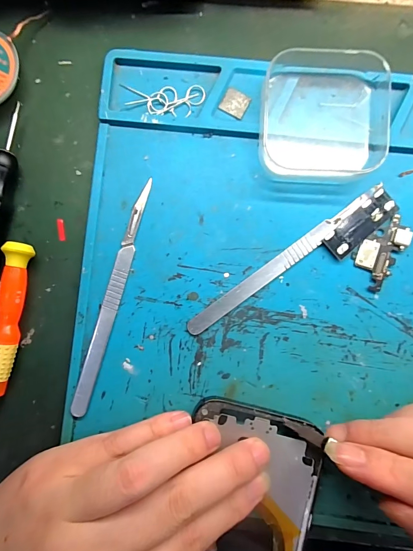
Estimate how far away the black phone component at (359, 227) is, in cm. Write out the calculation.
Edge pixels: (327, 250), (390, 195)
Actual span ≈ 4.6 cm
Span in the image = √((390 − 327)² + (250 − 195)²) = 84 px
Focal length ≈ 320 px
Depth = focal length × actual span / span in the image = 320 × 4.6 / 84 = 17.5 cm
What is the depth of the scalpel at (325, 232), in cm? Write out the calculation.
Edge pixels: (194, 336), (392, 199)
Actual span ≈ 13.3 cm
Span in the image = √((392 − 194)² + (336 − 199)²) = 241 px
Depth = focal length × actual span / span in the image = 320 × 13.3 / 241 = 17.7 cm
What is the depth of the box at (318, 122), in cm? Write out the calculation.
Edge pixels: (325, 49), (325, 180)
Actual span ≈ 6.9 cm
Span in the image = 180 − 49 = 131 px
Depth = focal length × actual span / span in the image = 320 × 6.9 / 131 = 16.9 cm
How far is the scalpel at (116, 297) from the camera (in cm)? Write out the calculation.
Edge pixels: (149, 178), (75, 419)
Actual span ≈ 14.0 cm
Span in the image = √((149 − 75)² + (419 − 178)²) = 252 px
Depth = focal length × actual span / span in the image = 320 × 14.0 / 252 = 17.8 cm
